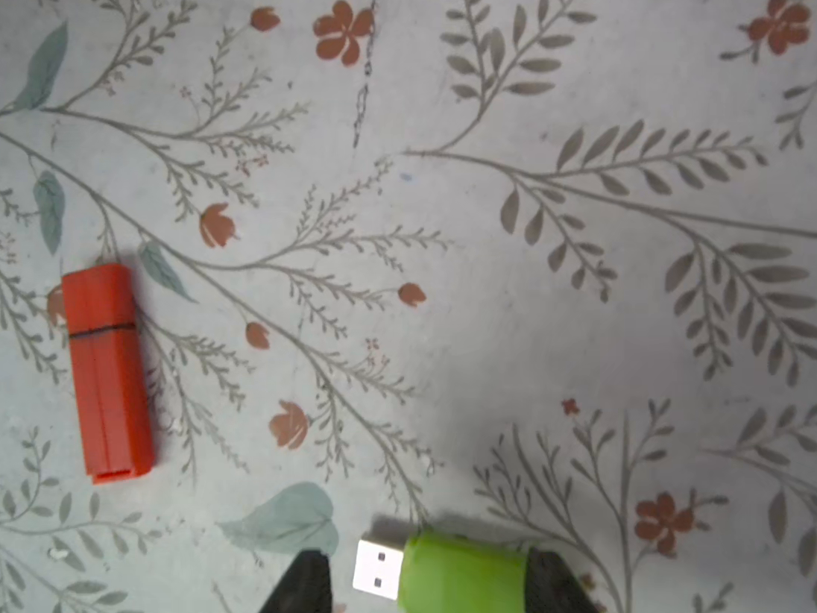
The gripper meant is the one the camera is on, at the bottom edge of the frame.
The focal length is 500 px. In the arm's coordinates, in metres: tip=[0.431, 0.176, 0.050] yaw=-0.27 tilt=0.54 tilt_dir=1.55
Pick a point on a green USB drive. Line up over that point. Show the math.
Green USB drive: pixel (453, 592)
Spot straight below the gripper: (450, 517)
Error right in the picture ≈ 0.002 m
Error up in the picture ≈ -0.014 m
Picture right, in the arm's axes = (cos(yaw), sin(yaw)) = (cos(-0.27), sin(-0.27)) = (0.964, -0.267)
Picture up, in the arm's axes = (-sin(yaw), cos(yaw)) = (0.267, 0.964)
Move = error right * picture right + error up * picture up = 0.002 * (0.964, -0.267) + (-0.014) * (0.267, 0.964) = (-0.002, -0.014) m
New position = tip + move = (0.431, 0.176) + (-0.002, -0.014) = (0.429, 0.162) m
Distance to move = sqrt((-0.002)^2 + (-0.014)^2) = 0.014 m
Lined up to begin with (within 0.02 m)? 0.014 < 0.02, so yes
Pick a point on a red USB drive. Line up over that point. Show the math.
Red USB drive: pixel (106, 372)
Spot straight below the gripper: (450, 517)
Error right in the picture ≈ -0.094 m
Error up in the picture ≈ 0.034 m
Picture right, in the arm's axes = (cos(yaw), sin(yaw)) = (cos(-0.27), sin(-0.27)) = (0.964, -0.267)
Picture up, in the arm's axes = (-sin(yaw), cos(yaw)) = (0.267, 0.964)
Move = error right * picture right + error up * picture up = -0.094 * (0.964, -0.267) + 0.034 * (0.267, 0.964) = (-0.082, 0.058) m
New position = tip + move = (0.431, 0.176) + (-0.082, 0.058) = (0.349, 0.234) m
Distance to move = sqrt((-0.082)^2 + 0.058^2) = 0.100 m
Lined up to begin with (within 0.02 m)? 0.100 >= 0.02, so no
